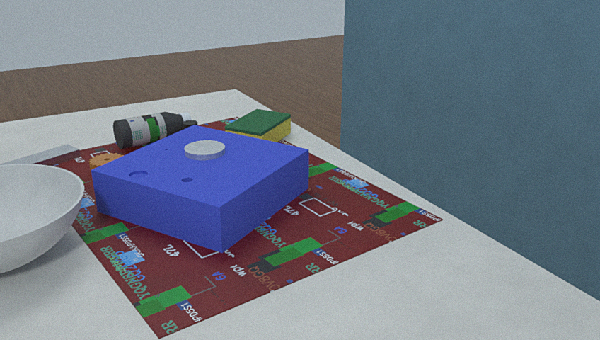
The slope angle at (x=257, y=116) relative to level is 0°.
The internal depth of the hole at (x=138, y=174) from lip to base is 0.3 cm.
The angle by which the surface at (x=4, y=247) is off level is 72°.
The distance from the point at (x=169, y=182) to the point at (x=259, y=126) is 26.2 cm.
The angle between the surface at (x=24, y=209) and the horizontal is 43°.
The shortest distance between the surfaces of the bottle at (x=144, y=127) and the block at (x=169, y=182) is 8.6 cm.
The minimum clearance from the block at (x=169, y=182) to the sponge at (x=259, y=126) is 6.4 cm.
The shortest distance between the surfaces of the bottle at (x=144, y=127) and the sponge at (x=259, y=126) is 6.9 cm.
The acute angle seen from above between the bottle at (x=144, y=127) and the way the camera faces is 56°.
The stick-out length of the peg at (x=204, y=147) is 0.7 cm.
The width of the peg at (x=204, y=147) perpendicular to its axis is 5.0 cm.
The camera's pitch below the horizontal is 23°.
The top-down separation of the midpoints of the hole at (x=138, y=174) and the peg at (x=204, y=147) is 9.4 cm.
